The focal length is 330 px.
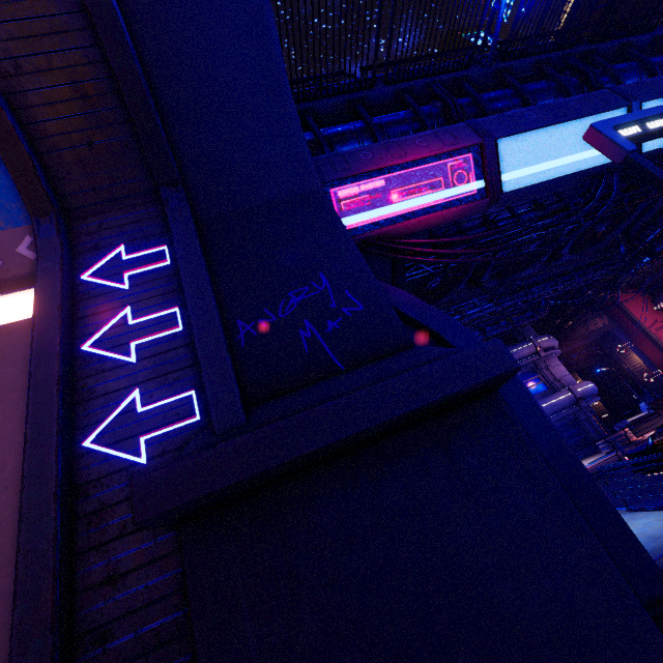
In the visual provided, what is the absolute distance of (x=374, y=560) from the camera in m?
3.22

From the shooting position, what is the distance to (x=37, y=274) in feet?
17.1

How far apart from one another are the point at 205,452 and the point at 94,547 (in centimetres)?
165

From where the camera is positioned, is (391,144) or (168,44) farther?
(391,144)

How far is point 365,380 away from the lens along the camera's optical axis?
4.29 m

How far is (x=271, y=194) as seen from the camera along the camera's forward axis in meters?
6.51

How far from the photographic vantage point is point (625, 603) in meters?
3.05

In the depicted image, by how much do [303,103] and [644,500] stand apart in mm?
15853

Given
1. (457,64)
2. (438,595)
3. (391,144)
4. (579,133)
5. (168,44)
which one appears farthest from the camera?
(457,64)

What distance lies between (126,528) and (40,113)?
658 cm

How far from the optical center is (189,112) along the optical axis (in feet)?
20.5

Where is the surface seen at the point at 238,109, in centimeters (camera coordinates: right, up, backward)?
(-180, 432, -645)

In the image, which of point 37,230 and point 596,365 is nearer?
point 37,230

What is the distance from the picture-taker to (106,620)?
3.27 meters

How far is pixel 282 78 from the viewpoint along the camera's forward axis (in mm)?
6531

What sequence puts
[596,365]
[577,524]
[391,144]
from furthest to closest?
[596,365] > [391,144] > [577,524]

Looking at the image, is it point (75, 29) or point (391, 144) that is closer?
point (75, 29)

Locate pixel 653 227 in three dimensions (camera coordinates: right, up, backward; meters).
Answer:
(23.70, 7.67, -24.42)

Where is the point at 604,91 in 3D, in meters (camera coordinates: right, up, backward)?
(8.10, 7.12, -9.84)

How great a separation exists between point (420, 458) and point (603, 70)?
1450cm

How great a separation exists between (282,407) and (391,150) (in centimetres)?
724

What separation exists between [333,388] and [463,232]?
11.2 metres

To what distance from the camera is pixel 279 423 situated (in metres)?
3.62
